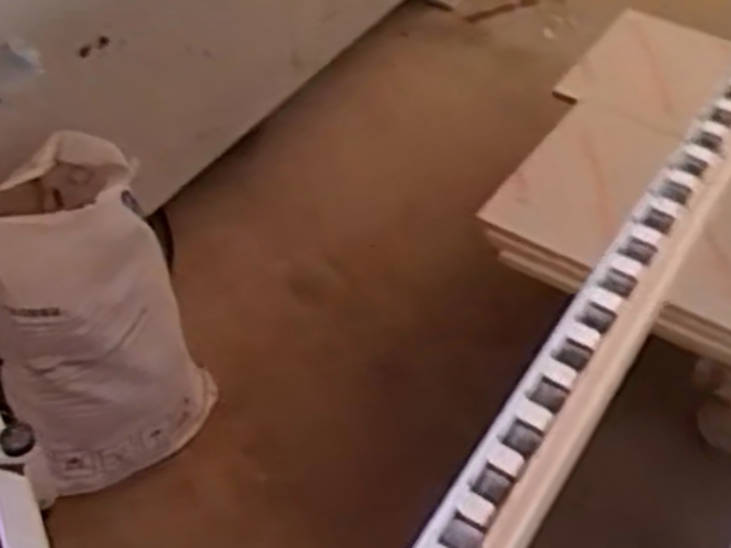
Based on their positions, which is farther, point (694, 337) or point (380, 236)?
point (380, 236)

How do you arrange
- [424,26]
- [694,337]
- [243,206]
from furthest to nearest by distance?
1. [424,26]
2. [243,206]
3. [694,337]

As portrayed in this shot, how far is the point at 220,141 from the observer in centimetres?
202.8

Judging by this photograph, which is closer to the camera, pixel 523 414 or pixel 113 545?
pixel 523 414

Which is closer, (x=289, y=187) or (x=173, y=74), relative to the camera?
(x=173, y=74)

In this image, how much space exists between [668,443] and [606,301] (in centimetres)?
70.1

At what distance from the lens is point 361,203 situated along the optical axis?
219.4 cm

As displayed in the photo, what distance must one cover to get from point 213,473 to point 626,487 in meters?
0.677

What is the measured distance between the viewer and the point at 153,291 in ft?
5.208

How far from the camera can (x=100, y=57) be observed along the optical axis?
5.517 feet

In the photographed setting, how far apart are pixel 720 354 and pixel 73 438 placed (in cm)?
104.9

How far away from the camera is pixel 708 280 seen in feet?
6.855

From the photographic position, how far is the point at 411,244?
2081 millimetres

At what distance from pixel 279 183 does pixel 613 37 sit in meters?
0.785

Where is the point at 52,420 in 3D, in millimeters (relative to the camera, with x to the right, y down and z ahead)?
(-493, 230, 1581)

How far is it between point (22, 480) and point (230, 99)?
115.4 cm

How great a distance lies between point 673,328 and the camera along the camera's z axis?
1.604m

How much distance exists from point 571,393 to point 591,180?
116.6cm

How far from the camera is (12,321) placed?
146.4 cm

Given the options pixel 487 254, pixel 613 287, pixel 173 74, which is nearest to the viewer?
pixel 613 287

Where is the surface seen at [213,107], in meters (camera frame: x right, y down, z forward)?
(-0.300, -0.328, 1.981)

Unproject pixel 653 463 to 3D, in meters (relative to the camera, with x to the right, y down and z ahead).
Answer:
(0.428, 0.282, 1.496)

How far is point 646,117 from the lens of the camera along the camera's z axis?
199.3 centimetres
